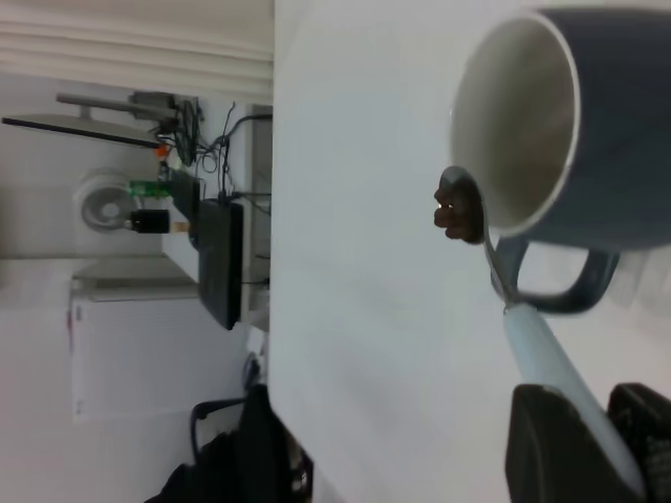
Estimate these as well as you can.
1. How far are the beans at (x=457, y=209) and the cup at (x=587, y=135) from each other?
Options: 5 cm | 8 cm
5 cm
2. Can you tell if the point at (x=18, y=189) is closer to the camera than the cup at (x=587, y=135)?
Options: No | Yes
No
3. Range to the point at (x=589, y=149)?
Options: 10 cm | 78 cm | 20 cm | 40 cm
20 cm
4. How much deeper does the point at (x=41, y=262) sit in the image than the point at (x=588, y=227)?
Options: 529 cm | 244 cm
244 cm
